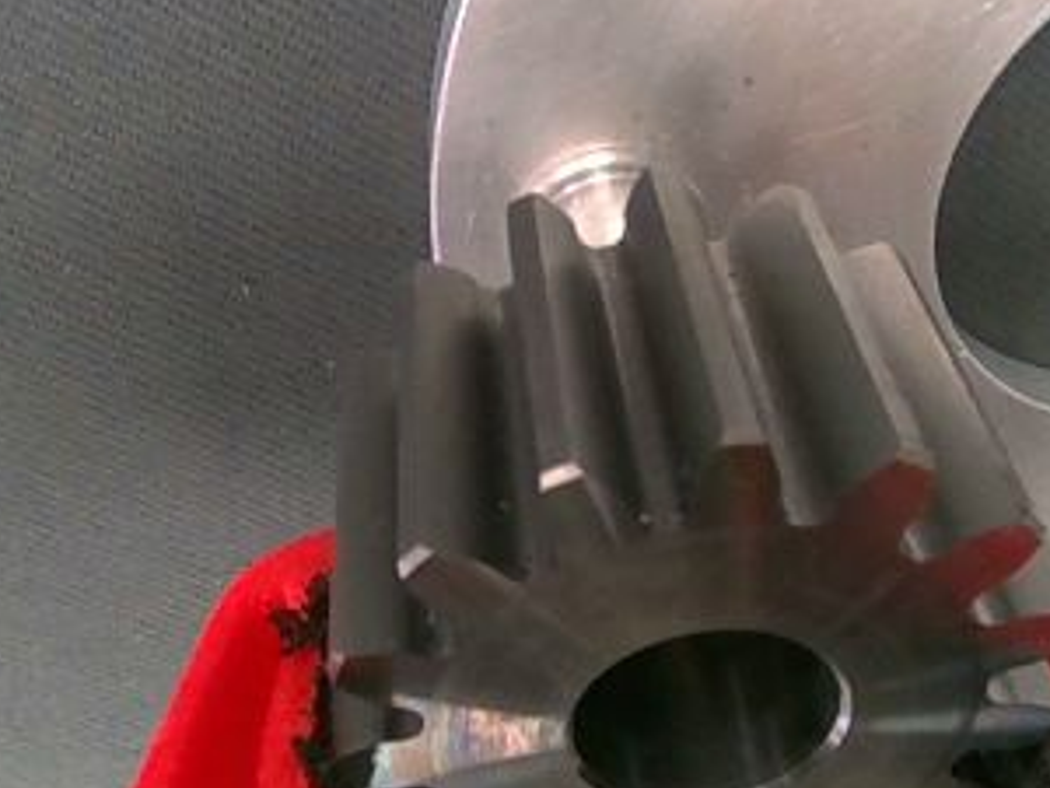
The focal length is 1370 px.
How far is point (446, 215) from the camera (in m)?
0.118
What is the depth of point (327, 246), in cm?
12.1
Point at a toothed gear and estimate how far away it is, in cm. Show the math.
Location: (694, 586)
Opposite edges: (338, 727), (968, 399)
Span in the image = sqrt((968 - 338)^2 + (727 - 399)^2) = 710 px
Real span ≈ 3.9 cm
Distance from the camera = focal length * real span / span in the image = 1370 * 3.9 / 710 = 7.5 cm
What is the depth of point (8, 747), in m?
0.152
